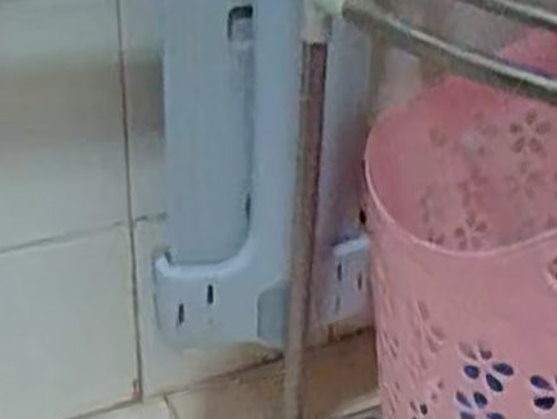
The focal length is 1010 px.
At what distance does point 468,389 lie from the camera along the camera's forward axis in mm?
594

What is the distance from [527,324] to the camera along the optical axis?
1.729ft

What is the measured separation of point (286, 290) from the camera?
0.80 m

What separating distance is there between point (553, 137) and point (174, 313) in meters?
0.33

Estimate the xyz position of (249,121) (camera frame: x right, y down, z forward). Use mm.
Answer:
(-21, -67, 788)

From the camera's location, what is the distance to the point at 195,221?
860 mm

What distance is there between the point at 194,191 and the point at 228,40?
0.17 metres

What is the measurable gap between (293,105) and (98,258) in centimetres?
24.0

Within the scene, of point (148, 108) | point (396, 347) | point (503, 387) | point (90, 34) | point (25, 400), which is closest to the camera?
point (503, 387)

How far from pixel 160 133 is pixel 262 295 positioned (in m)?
0.15

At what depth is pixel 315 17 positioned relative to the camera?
1.991ft

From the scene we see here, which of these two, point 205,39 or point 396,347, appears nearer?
point 396,347

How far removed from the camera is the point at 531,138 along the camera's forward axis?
797mm

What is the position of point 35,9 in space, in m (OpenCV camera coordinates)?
(-0.153, -0.126, 0.676)

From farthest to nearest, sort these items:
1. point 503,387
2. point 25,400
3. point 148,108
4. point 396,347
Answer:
point 25,400
point 148,108
point 396,347
point 503,387

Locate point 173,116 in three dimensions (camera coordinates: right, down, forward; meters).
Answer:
(-0.079, -0.070, 0.791)

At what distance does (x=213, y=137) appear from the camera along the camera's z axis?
2.645 ft

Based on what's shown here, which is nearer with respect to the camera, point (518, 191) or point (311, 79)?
point (311, 79)

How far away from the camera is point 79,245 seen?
843 millimetres

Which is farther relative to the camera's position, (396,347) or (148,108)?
(148,108)

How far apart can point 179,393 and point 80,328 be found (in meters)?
0.15

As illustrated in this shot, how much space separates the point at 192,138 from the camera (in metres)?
0.81
